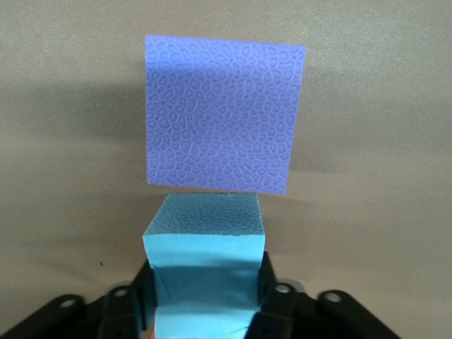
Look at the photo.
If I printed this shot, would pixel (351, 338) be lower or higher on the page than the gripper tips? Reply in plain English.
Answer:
Pixel (351, 338) is lower in the shot.
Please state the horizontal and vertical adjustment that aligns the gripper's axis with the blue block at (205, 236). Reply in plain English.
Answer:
In the plane perpendicular to the gripper's axis, the tool must move to align with the blue block at (205, 236) by 0.0 cm left and 3.2 cm up.
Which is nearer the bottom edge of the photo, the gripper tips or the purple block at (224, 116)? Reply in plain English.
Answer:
The gripper tips are nearer the bottom of the photo than the purple block at (224, 116).
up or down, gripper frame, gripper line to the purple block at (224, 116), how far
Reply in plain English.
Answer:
In the end effector frame, the vertical misalignment between the approach axis and the purple block at (224, 116) is 9.1 cm up.
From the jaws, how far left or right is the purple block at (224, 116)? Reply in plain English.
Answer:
The off-center distance of the purple block at (224, 116) from the gripper centerline is 0.9 cm right.
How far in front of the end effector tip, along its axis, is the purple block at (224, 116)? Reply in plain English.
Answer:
The approach-axis offset between the TCP and the purple block at (224, 116) is 0.8 cm.
